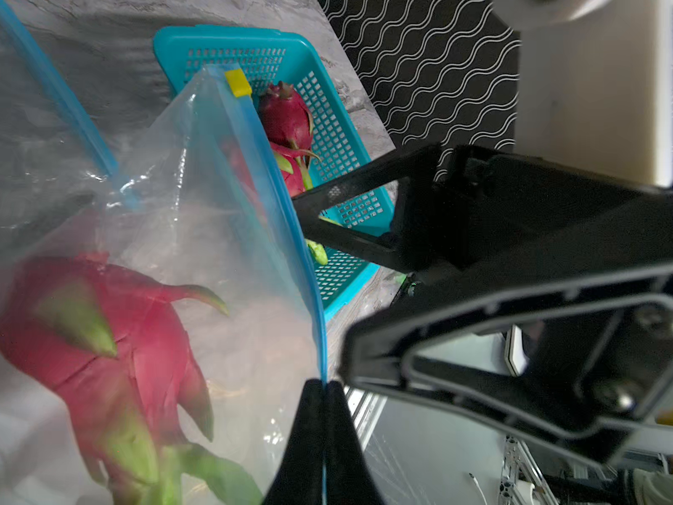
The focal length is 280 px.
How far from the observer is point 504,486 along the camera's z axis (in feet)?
2.268

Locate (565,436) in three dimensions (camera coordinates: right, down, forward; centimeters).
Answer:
(5.6, 4.2, 7.3)

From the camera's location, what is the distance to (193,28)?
0.298 metres

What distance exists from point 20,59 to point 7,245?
186 mm

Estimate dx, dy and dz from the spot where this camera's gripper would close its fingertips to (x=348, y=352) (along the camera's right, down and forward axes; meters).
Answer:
(0.005, -0.028, -0.040)

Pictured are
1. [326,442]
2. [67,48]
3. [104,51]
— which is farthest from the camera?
[104,51]

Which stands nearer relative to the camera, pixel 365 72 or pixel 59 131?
pixel 59 131

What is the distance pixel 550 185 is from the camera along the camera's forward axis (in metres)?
0.091

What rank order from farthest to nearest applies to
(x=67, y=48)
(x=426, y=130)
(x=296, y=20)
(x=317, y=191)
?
(x=426, y=130)
(x=296, y=20)
(x=67, y=48)
(x=317, y=191)

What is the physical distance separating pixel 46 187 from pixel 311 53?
38.1 centimetres

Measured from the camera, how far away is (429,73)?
656mm

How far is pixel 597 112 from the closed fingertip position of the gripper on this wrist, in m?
0.116

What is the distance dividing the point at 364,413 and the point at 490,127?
2.020 feet

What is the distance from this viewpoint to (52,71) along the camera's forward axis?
0.290 meters

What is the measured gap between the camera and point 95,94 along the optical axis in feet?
1.026

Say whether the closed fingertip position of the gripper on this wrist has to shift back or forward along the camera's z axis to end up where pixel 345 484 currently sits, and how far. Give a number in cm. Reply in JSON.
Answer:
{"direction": "back", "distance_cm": 3.7}

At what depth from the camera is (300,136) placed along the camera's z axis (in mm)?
419

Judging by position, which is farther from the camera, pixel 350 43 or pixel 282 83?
pixel 350 43

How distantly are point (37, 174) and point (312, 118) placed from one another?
336 mm

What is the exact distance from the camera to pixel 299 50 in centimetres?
43.1

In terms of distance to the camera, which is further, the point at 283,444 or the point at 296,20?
the point at 296,20

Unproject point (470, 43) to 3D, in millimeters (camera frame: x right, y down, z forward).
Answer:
(284, -417, 589)

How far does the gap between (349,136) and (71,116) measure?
14.23 inches

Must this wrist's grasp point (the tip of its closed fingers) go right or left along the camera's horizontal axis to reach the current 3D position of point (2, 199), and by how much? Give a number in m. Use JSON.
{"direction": "left", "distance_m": 0.304}

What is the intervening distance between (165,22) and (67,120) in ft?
0.689

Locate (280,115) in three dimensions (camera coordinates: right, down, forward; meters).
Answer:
(-0.083, -0.190, 0.406)

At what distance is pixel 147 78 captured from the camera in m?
0.355
